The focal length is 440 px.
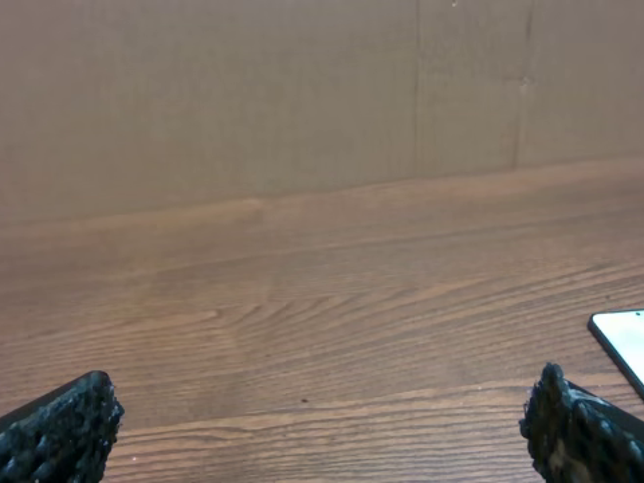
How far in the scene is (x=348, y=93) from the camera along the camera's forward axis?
1.869 ft

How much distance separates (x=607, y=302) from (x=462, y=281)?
0.12 meters

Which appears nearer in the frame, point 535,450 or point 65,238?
point 535,450

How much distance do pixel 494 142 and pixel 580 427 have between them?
593mm

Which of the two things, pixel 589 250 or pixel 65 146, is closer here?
pixel 589 250

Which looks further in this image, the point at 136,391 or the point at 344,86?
the point at 344,86

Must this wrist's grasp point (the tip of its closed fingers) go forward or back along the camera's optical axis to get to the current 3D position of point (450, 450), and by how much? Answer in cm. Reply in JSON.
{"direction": "forward", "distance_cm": 16.5}

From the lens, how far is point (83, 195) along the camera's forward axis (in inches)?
24.13

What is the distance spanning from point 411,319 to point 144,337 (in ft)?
0.76

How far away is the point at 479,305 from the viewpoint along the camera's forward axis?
373mm

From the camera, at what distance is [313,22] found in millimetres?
529

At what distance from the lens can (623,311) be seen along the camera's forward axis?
0.34 metres

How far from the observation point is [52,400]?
0.255ft

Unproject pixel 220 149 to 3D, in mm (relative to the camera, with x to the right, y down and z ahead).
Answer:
(-137, -125, 594)

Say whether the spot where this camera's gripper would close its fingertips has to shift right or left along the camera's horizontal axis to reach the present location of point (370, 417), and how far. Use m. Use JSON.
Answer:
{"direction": "right", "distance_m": 0.032}

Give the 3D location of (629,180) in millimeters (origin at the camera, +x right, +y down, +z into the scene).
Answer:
(401, -80, 556)

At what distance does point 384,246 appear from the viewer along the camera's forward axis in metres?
0.47

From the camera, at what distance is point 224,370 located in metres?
0.34

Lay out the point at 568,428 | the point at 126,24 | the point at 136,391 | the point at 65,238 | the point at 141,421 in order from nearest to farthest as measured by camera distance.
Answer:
the point at 568,428
the point at 141,421
the point at 136,391
the point at 126,24
the point at 65,238

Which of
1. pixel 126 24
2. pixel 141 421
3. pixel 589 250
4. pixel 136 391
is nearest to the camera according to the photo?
pixel 141 421

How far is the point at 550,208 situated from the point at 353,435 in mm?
379

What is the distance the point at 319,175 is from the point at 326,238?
14.7 cm

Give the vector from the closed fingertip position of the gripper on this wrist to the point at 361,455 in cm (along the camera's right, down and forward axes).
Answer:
(2.3, 9.7, 16.9)

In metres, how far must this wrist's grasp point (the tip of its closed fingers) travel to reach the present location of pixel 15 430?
0.06

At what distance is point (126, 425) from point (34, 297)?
0.24 meters

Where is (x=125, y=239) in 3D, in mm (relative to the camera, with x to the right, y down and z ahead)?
(-247, -3, 550)

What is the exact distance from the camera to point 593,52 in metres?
0.56
